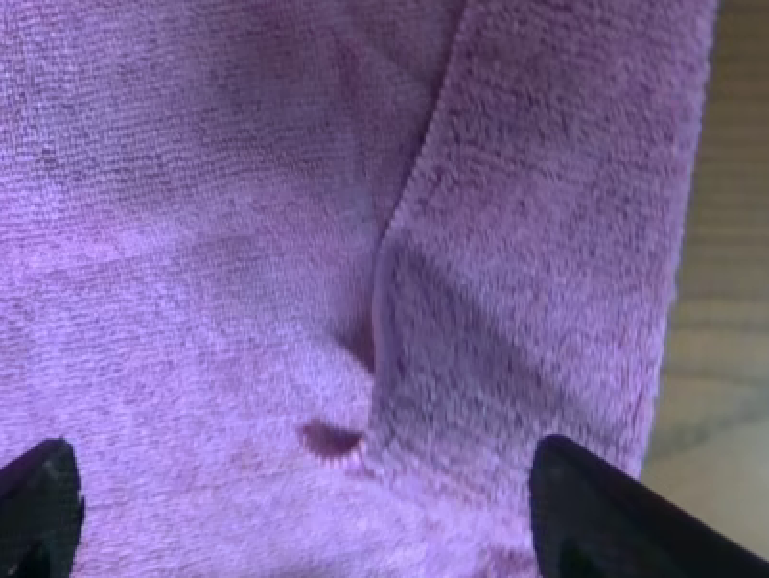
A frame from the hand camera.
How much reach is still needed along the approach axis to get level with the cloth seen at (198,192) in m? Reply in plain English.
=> About 0.073 metres, forward only.
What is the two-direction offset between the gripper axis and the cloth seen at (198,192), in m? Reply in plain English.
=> It's 0.025 metres to the left and 0.023 metres up in the gripper's frame.
